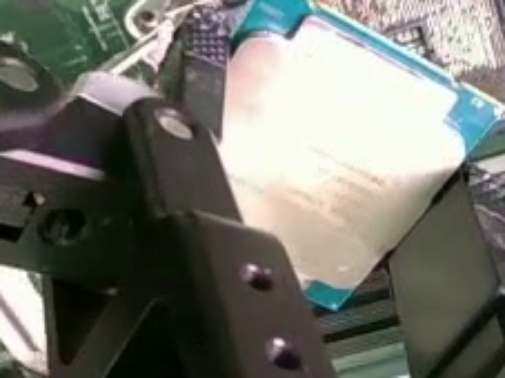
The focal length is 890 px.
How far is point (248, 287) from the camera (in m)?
0.083
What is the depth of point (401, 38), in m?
0.196
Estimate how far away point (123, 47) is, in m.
0.201
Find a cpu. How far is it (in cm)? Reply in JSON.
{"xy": [343, 156], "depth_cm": 14.7}
